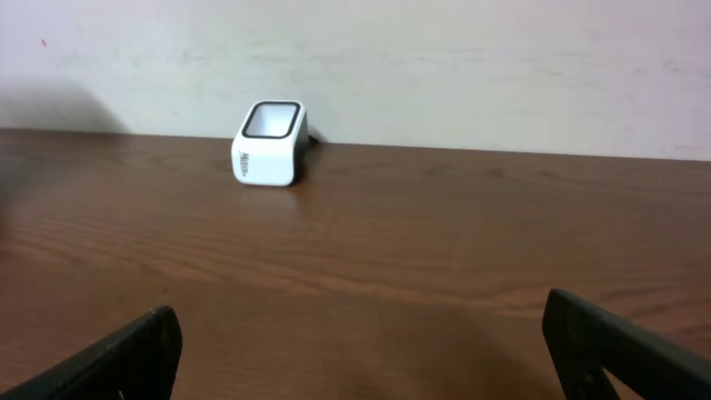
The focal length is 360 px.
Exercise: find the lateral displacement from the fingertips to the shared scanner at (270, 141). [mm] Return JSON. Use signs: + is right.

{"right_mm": -111}

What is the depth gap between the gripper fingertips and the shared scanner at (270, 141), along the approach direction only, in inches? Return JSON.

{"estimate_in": 15.4}

